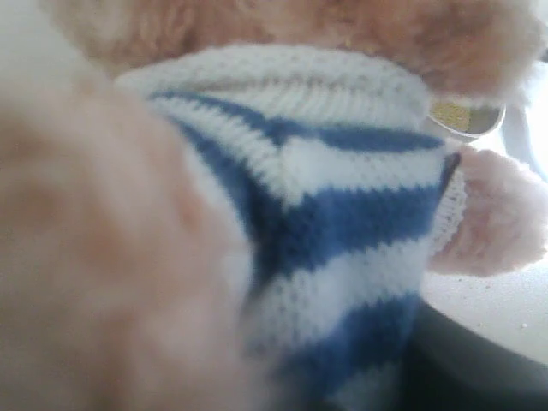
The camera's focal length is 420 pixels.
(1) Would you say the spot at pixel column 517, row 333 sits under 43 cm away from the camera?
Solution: Yes.
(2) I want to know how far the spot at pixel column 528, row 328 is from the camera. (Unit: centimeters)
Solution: 30.9 cm.
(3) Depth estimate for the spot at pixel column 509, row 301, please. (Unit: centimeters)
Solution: 30.9 cm.
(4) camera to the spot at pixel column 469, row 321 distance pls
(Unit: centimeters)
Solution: 28.3 cm.
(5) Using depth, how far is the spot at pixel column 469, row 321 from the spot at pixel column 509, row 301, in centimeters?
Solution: 4.9 cm.
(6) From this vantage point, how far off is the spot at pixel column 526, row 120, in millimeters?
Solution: 434 mm.
